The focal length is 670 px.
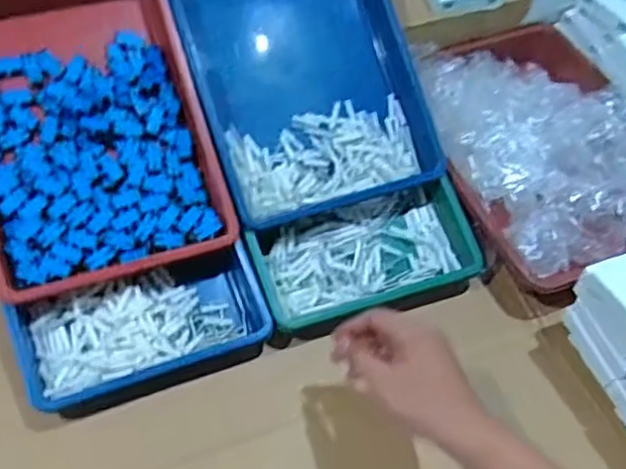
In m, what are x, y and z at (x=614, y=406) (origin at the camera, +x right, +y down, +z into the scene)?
(0.294, 0.170, 0.663)

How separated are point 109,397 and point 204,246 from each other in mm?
174

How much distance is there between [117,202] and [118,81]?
123mm

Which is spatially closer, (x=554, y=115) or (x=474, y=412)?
(x=474, y=412)

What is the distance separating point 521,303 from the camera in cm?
72.9

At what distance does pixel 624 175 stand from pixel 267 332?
0.450 metres

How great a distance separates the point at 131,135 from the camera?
669 millimetres

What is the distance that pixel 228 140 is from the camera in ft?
2.323

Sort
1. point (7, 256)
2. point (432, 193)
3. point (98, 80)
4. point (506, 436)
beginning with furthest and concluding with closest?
point (432, 193) → point (98, 80) → point (7, 256) → point (506, 436)

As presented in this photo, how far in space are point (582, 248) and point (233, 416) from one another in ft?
1.339

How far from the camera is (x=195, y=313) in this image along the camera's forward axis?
2.160 feet

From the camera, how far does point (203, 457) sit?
57.9 cm

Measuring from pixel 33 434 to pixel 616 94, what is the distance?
0.739 metres

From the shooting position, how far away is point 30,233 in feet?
2.058

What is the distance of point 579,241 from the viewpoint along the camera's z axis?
736 millimetres

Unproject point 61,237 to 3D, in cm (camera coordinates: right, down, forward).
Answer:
(-24.5, 0.3, 63.4)

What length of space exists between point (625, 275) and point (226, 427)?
1.237 feet

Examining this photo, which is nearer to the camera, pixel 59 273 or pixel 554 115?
pixel 59 273

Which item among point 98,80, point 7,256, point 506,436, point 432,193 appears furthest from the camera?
point 432,193

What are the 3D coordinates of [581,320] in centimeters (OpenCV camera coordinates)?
(26.3, 8.7, 67.2)

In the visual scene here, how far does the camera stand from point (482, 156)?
77.5 cm

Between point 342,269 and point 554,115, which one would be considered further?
point 554,115

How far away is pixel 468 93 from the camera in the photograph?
0.794 m
